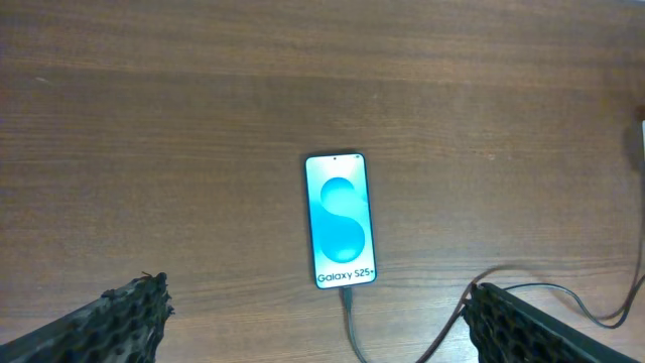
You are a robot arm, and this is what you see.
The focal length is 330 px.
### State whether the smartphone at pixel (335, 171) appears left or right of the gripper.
Easy: right.

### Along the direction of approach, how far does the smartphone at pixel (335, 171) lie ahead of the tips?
Estimated 291 mm.

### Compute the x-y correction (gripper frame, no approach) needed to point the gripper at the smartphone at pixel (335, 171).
Move the gripper 15 mm to the right and 91 mm down.

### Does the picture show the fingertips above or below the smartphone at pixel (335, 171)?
In the picture, the fingertips are below the smartphone at pixel (335, 171).

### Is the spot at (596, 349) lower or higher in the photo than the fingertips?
The spot at (596, 349) is lower in the photo.

